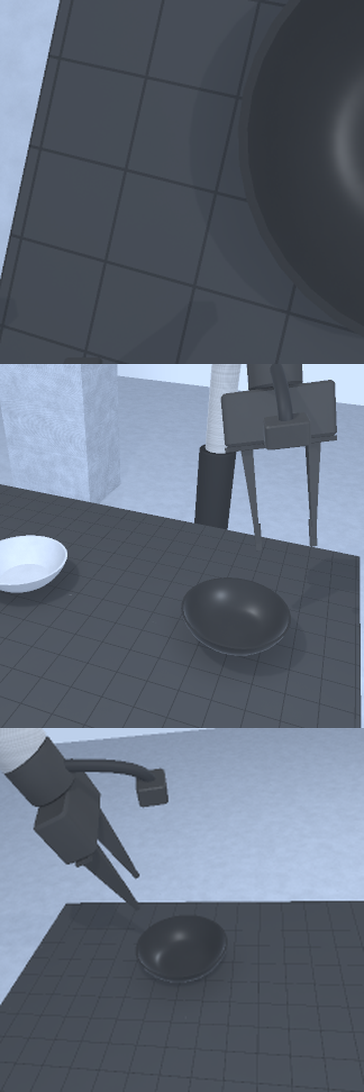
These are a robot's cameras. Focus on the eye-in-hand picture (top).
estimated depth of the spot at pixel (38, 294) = 27 cm
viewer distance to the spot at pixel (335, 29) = 22 cm
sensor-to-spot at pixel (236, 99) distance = 25 cm
